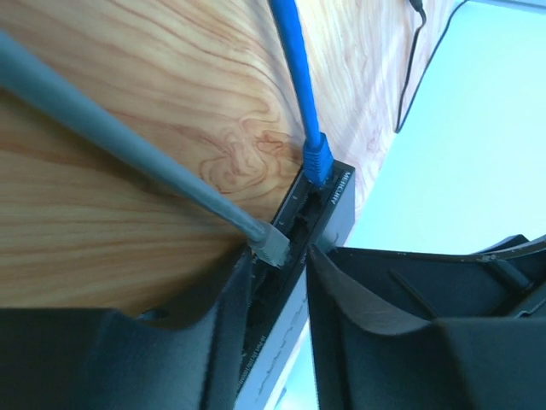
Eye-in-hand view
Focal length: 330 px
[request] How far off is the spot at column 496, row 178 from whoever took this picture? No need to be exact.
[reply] Depth: 48 centimeters.
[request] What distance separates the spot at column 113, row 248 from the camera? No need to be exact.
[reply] Roughly 8 centimeters from the viewpoint.
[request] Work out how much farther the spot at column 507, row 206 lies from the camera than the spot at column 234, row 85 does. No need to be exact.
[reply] About 38 centimeters.
